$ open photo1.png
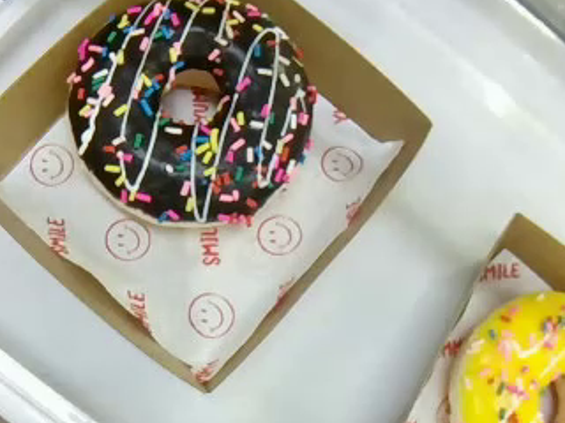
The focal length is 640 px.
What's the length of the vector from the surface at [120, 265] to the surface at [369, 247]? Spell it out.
four inches

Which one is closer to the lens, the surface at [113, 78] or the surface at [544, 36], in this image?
the surface at [113, 78]

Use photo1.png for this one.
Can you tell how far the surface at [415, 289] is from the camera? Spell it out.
ten inches

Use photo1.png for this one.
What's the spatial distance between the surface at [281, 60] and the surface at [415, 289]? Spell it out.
four inches

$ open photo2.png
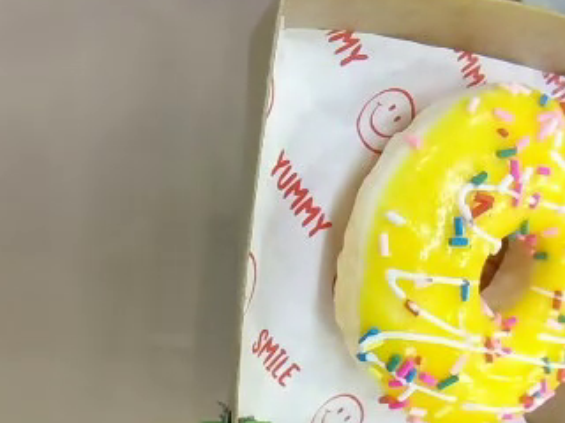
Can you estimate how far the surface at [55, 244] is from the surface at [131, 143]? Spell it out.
four inches

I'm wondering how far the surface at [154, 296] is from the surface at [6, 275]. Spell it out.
four inches

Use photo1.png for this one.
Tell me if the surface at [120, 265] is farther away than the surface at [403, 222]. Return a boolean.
false

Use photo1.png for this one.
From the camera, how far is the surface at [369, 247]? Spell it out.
eleven inches

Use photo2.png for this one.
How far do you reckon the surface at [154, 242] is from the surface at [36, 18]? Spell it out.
seven inches

